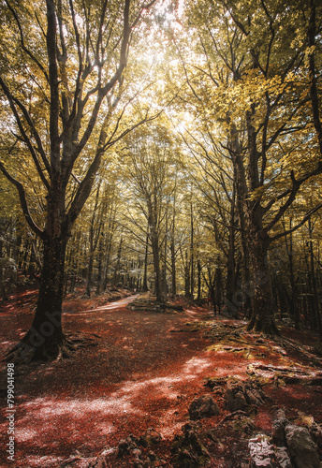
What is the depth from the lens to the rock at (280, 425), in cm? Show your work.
Edge pixels: (282, 409), (277, 445)
Physical size across the line of sight ≈ 36.6 cm
Apparent size = sqrt((282 - 277)^2 + (445 - 409)^2) = 36 px
Focal length ≈ 190 px
Distance = focal length * physical size / apparent size = 190 * 36.6 / 36 = 193.2 cm
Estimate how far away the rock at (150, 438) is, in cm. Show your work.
Edge pixels: (157, 432), (143, 446)
Physical size across the line of sight ≈ 22.5 cm
Apparent size = sqrt((157 - 143)^2 + (446 - 432)^2) = 20 px
Distance = focal length * physical size / apparent size = 190 * 22.5 / 20 = 213.8 cm
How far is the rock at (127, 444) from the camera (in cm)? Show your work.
Edge pixels: (117, 452), (139, 439)
Physical size across the line of sight ≈ 27.2 cm
Apparent size = sqrt((139 - 117)^2 + (452 - 439)^2) = 26 px
Distance = focal length * physical size / apparent size = 190 * 27.2 / 26 = 198.8 cm
